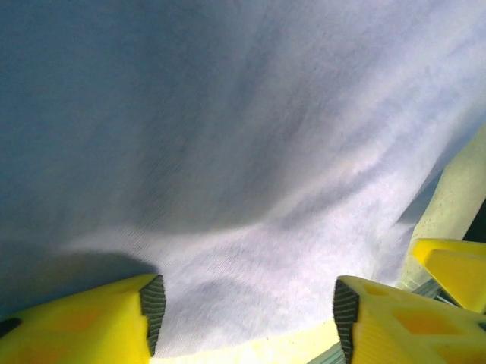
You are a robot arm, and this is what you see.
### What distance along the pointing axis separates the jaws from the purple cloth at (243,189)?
The gripper's remaining advance to be level with the purple cloth at (243,189) is 29 mm.

